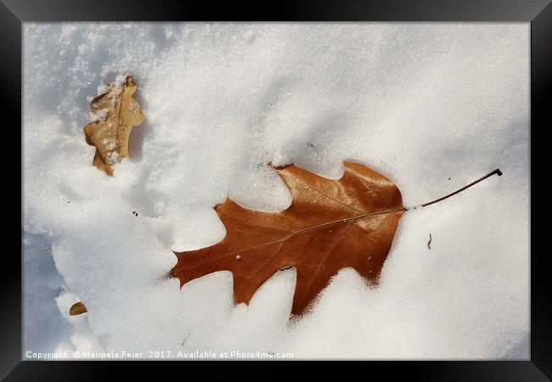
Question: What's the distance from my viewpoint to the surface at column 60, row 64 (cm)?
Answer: 23.8 cm

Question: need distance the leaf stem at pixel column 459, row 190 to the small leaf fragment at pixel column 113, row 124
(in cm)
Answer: 19.8 cm

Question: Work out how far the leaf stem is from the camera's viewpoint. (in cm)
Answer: 23.1 cm

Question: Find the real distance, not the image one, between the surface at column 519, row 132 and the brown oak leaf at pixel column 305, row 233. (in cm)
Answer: 13.2 cm

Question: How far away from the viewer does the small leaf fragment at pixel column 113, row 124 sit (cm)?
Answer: 23.7 cm

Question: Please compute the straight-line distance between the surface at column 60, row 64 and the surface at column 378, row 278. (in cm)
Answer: 21.9 cm

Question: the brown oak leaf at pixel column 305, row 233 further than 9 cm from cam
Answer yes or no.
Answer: yes

